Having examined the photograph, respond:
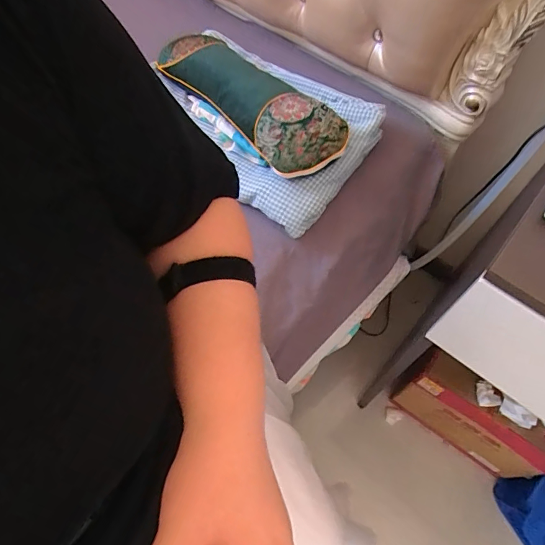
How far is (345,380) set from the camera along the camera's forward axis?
52.24 inches

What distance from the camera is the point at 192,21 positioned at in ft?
3.367

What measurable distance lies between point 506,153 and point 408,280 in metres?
0.439

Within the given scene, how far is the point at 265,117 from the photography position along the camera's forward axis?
0.642 meters

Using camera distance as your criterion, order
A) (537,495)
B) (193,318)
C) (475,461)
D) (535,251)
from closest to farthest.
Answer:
(193,318) < (535,251) < (537,495) < (475,461)

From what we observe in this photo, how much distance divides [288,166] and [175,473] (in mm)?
503

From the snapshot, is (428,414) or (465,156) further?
(465,156)

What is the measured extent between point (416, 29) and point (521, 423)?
0.745 m

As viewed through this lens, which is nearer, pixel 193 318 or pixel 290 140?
pixel 193 318

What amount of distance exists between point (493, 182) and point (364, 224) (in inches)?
11.79

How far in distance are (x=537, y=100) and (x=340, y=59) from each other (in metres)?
0.450

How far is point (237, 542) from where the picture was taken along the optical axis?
0.645ft

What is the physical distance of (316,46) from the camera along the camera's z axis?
33.31 inches

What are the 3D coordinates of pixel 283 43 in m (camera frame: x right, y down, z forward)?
(0.026, -0.512, 0.916)

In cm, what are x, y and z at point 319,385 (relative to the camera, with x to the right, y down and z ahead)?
(16.0, 38.0, 138.2)

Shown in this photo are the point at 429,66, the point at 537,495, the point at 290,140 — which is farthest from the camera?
the point at 537,495

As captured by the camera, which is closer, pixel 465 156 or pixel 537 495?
pixel 537 495

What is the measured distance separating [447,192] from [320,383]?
2.392ft

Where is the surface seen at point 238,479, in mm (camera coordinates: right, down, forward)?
(-18, 109, 215)

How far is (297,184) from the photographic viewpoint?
2.205ft

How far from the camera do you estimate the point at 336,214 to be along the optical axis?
0.690 meters

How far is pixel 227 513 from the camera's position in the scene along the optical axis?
203 millimetres

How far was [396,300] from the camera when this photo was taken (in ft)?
4.331
